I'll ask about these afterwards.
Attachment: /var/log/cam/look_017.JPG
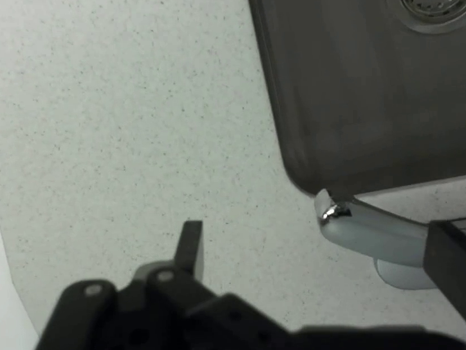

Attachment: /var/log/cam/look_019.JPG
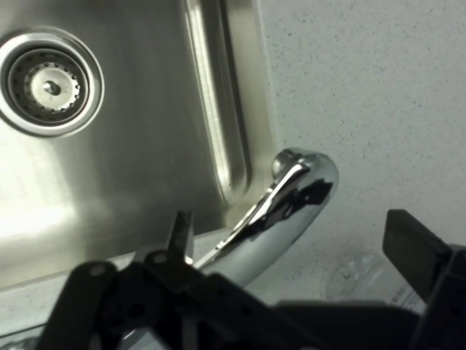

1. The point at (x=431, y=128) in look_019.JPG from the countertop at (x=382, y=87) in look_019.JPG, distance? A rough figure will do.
70 millimeters
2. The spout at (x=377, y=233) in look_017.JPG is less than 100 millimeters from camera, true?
nope
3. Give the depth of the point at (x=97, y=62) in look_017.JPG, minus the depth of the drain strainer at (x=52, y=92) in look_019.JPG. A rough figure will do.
-63 millimeters
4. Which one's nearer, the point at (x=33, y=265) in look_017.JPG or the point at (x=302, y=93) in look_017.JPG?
the point at (x=302, y=93) in look_017.JPG
